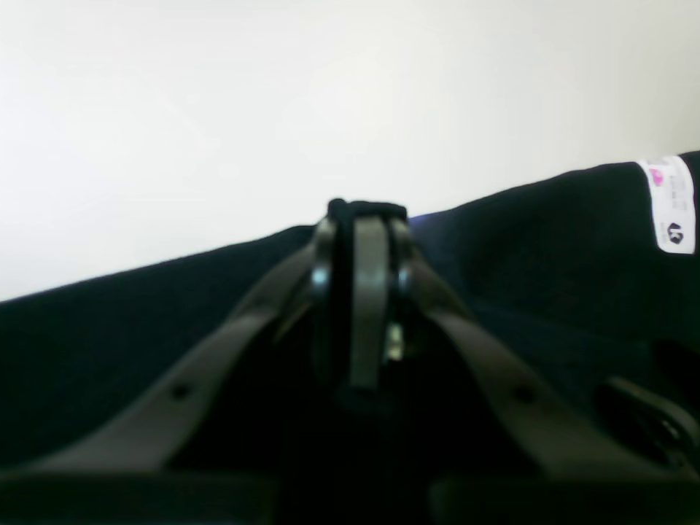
The camera sees the surface at <631, 111> at a depth of 23.9 cm.
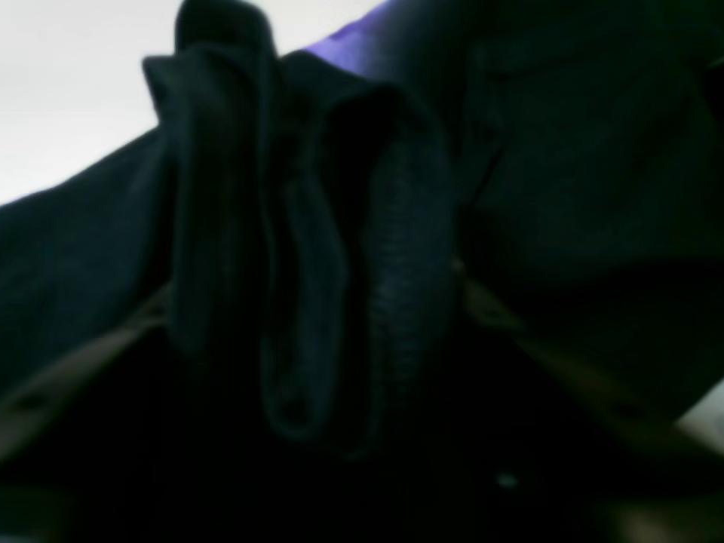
The camera sees the surface at <33, 52> at a depth of 17.4 cm.
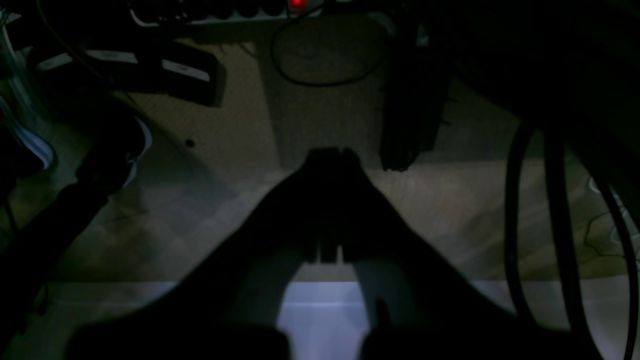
The camera sees the surface at <449, 100> at a depth of 56.7 cm.
